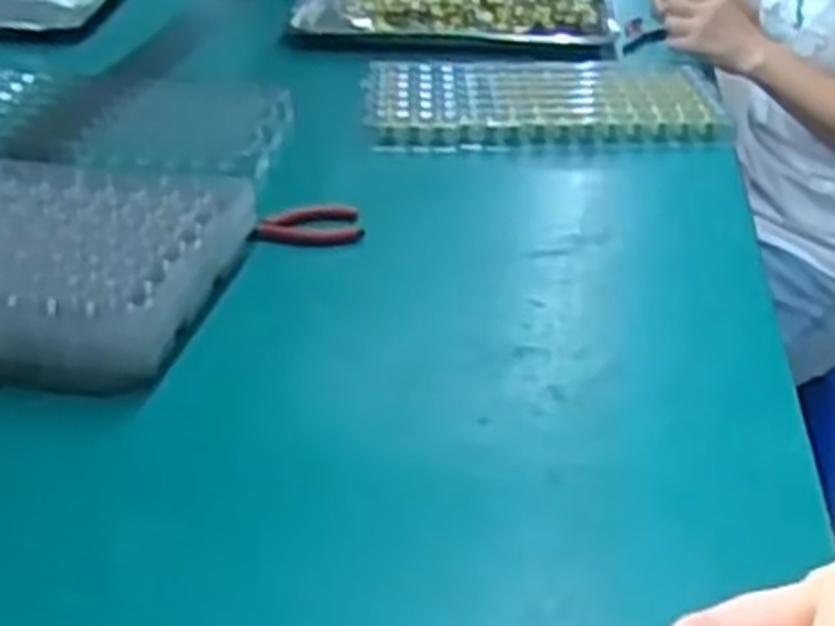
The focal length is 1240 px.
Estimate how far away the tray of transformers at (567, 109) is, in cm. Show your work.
Endpoints: (363, 104), (719, 104)
Actual size ≈ 34.8 cm
Size in the image = 719 − 363 = 356 px
Distance from the camera = focal length × actual size / size in the image = 1240 × 34.8 / 356 = 121.2 cm
